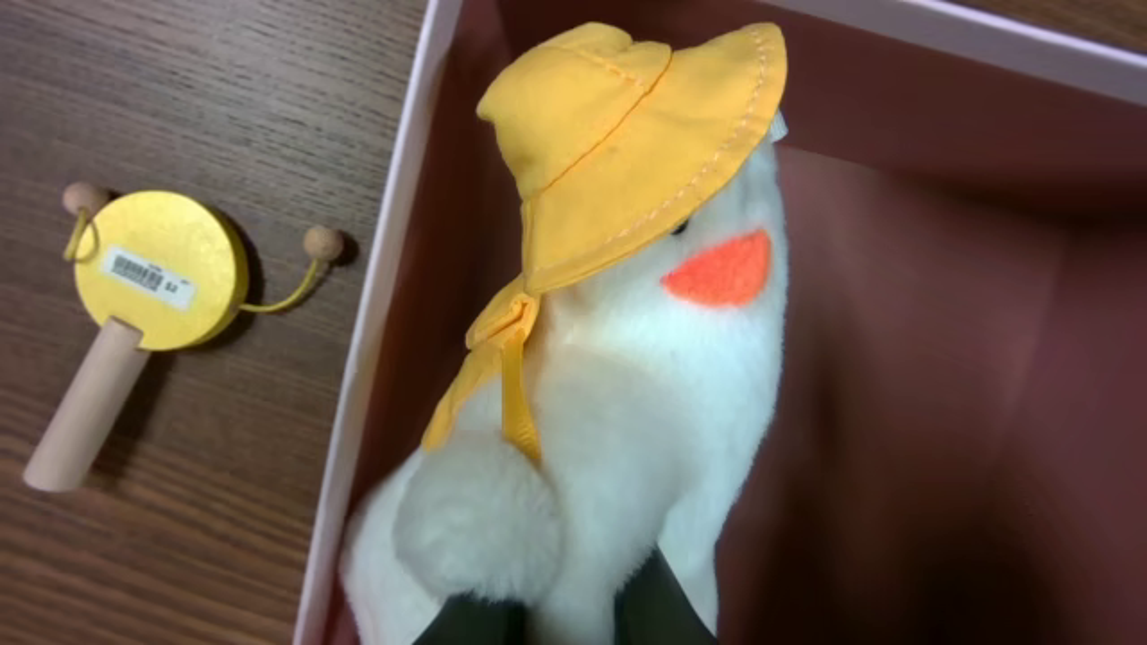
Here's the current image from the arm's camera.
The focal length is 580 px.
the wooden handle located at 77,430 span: 5.7 centimetres
